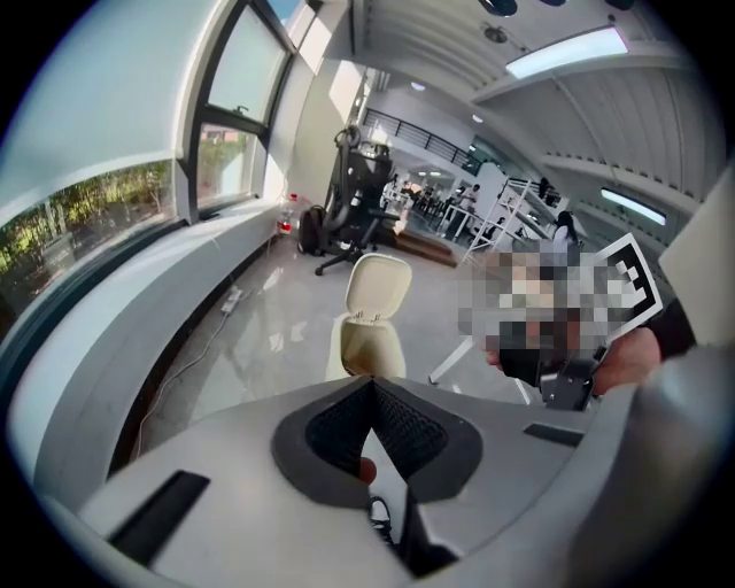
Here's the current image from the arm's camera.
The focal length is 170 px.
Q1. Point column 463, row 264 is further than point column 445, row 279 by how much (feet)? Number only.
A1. 3.1

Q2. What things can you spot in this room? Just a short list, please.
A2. Windows, bin, office chair, backpack, power strip, cable, ceiling lights, railing

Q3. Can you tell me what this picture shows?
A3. A fisheye view from a gripper shows a bright, open workspace with large windows, a cream flip-top bin, a black office chair and, at the right, a hand by a pixelated area and a black-and-white marker.

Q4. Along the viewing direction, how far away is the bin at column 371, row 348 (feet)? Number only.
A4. 2.3

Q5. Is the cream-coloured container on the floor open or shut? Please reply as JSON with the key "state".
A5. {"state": "open"}

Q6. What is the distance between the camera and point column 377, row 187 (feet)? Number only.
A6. 5.0

